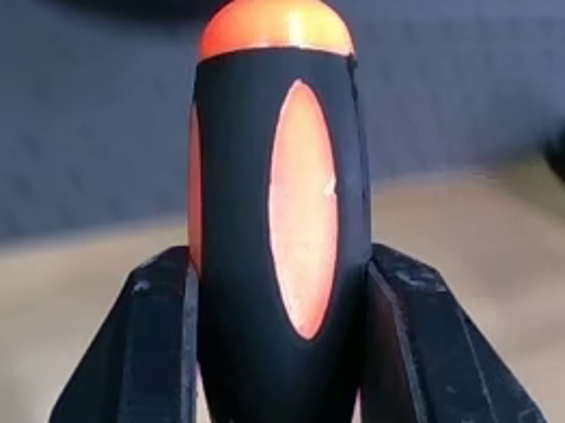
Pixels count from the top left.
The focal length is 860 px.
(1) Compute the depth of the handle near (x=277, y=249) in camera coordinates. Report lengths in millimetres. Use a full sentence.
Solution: Seen from the camera, the handle near (x=277, y=249) lies at a depth of 114 mm.
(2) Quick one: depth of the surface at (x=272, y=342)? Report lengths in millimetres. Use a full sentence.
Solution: The surface at (x=272, y=342) appears at a camera distance of 112 mm.
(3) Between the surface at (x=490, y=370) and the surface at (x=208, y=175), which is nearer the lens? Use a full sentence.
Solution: Between the surface at (x=208, y=175) and the surface at (x=490, y=370), the one closer to the camera is the surface at (x=490, y=370).
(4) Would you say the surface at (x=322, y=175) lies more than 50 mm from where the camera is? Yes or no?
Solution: Yes.
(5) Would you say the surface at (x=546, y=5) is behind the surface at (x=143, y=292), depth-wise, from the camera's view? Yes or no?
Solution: Yes.
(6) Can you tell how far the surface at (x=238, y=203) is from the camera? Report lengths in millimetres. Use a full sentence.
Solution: Looking through the camera, the surface at (x=238, y=203) is about 116 mm away.
